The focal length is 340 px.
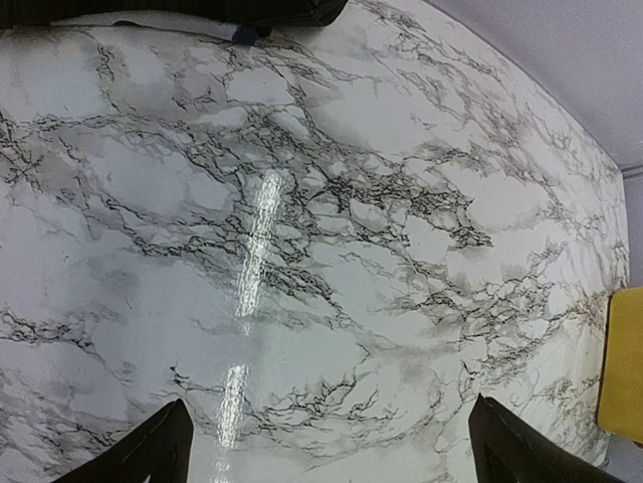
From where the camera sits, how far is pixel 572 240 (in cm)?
44.0

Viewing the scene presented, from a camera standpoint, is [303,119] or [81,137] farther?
[303,119]

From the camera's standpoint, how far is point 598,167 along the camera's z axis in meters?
0.536

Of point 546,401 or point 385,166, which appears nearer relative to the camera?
point 385,166

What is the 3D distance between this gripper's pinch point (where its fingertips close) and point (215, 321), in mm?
160

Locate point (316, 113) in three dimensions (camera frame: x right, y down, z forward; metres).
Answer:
(-0.010, -0.118, 0.281)

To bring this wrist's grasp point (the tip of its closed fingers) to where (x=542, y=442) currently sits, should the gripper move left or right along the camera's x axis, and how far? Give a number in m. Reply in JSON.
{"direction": "right", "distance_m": 0.050}

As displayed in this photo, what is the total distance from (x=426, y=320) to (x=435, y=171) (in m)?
0.149

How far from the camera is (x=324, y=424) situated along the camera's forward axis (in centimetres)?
25.4

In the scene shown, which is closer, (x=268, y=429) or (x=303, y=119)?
(x=268, y=429)

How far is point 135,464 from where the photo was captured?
0.061 m

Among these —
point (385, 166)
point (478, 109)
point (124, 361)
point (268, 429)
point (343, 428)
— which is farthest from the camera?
point (478, 109)

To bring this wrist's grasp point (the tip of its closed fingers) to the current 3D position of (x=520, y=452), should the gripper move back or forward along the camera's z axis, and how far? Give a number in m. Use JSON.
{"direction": "back", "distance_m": 0.031}

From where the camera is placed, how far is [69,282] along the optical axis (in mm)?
191

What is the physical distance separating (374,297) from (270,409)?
0.411 feet

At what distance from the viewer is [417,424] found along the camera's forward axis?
28.9 cm

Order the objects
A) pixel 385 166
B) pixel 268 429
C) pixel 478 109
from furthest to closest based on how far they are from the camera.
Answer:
pixel 478 109, pixel 385 166, pixel 268 429

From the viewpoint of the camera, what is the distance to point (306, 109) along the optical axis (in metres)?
0.278

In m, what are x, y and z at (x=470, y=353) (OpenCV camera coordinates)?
(0.150, 0.110, 0.323)

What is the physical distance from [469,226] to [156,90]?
1.072 feet

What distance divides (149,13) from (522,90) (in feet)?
1.679

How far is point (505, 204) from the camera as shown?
14.63 inches

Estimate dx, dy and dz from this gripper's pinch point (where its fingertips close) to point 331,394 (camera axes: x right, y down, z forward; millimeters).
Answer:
(2, 66, 166)

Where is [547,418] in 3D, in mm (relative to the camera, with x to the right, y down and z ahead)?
(320, 248, 381)

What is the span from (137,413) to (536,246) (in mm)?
472

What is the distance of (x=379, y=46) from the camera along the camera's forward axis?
1.055 ft

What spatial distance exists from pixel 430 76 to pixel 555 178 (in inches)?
10.48
